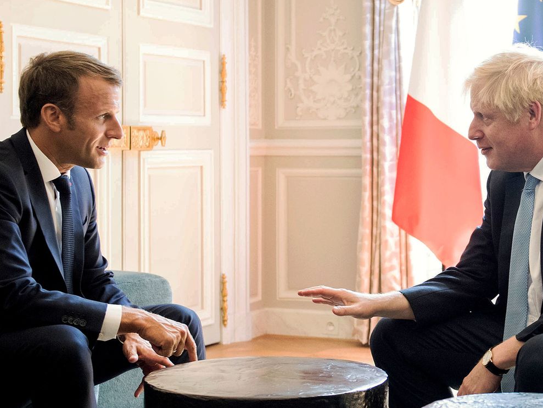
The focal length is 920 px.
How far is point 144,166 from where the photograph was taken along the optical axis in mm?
3823

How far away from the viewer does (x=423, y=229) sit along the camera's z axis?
3968 millimetres

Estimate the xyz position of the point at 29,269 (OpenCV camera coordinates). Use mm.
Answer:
(-506, 138, 1946)

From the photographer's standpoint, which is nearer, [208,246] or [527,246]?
[527,246]

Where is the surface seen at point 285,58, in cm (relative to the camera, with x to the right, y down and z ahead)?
(7, -71, 450)

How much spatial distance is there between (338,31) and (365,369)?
2850 mm

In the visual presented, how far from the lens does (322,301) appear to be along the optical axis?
7.23ft

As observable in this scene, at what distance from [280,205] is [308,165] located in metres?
0.24

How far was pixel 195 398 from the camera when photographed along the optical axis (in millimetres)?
1570

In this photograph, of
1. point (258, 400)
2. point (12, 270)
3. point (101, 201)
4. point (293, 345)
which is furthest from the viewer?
point (293, 345)

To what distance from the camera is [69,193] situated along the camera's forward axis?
2.18 m

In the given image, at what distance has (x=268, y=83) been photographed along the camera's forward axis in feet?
14.9

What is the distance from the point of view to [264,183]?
180 inches

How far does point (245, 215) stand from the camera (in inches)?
174

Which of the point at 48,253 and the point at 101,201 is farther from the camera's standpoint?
the point at 101,201

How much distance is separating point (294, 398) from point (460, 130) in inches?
103

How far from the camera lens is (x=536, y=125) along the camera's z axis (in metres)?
2.01

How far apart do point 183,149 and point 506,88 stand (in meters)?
2.20

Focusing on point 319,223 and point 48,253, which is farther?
point 319,223

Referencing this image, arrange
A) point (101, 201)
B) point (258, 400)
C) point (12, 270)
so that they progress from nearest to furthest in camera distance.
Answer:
point (258, 400), point (12, 270), point (101, 201)

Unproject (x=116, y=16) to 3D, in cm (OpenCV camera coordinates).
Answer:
(-61, -74, 368)

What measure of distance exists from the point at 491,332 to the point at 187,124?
2.22 metres

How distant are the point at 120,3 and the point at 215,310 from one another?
1.44 meters
